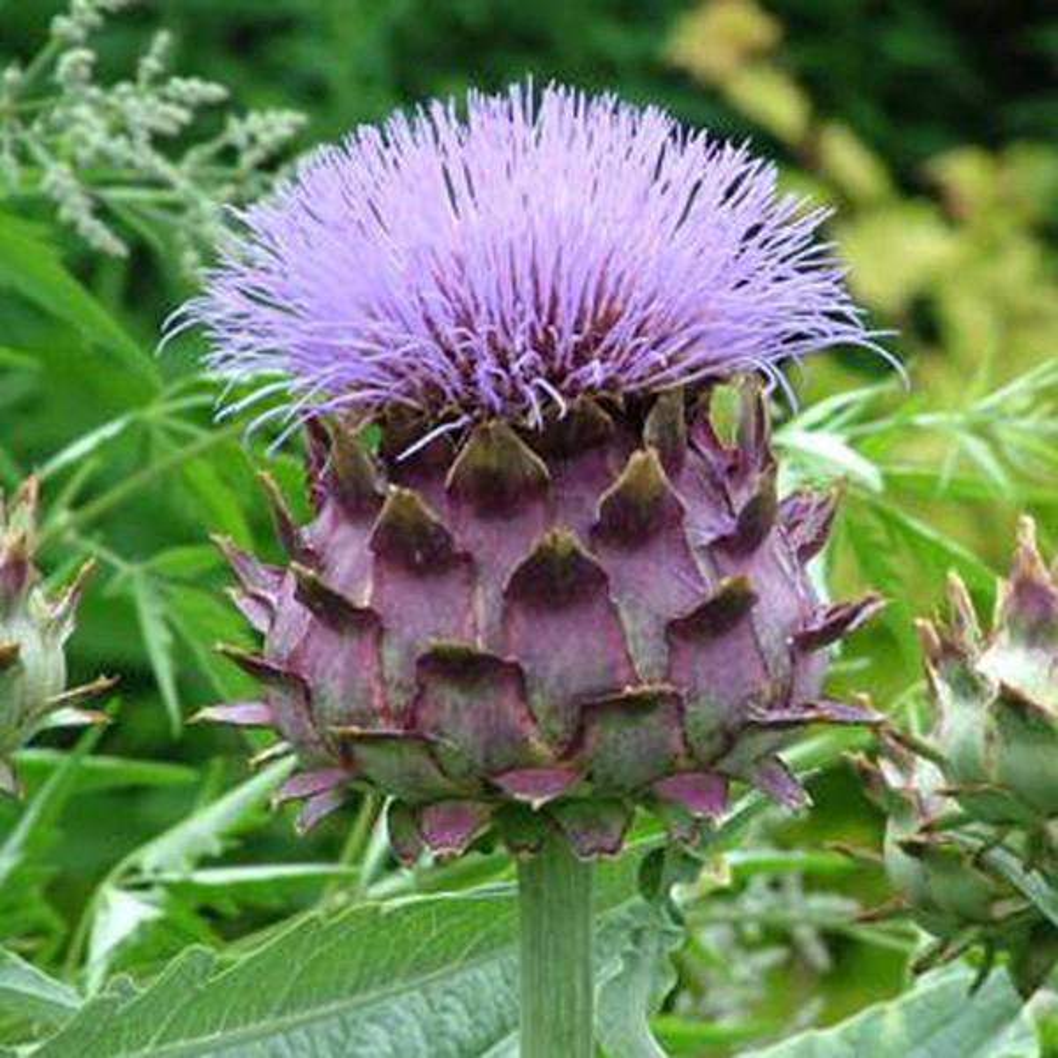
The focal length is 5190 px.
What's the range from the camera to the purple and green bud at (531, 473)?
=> 76.2 centimeters.
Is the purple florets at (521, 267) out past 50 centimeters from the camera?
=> Yes.
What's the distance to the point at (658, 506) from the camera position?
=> 76.3 centimeters.
